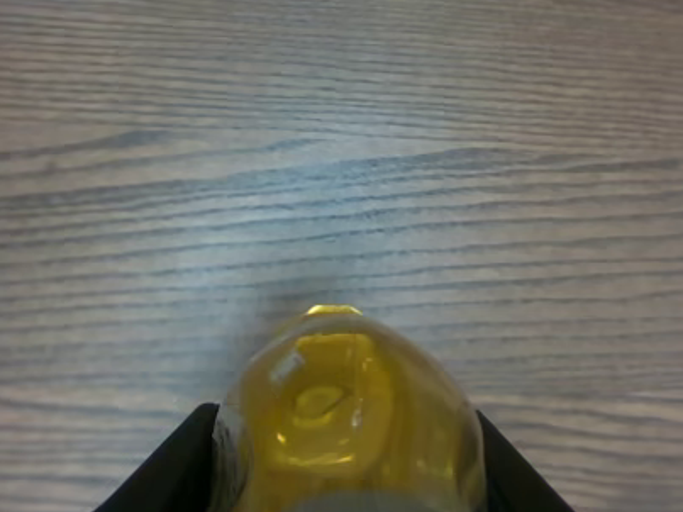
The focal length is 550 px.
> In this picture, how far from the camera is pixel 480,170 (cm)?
approximately 27.3 cm
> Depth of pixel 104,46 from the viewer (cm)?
approximately 25.6 cm
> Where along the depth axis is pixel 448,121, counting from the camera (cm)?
approximately 27.3 cm
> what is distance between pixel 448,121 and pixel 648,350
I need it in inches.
approximately 6.0 in
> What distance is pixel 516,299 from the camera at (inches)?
approximately 10.7 in
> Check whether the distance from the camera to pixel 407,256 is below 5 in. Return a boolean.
false
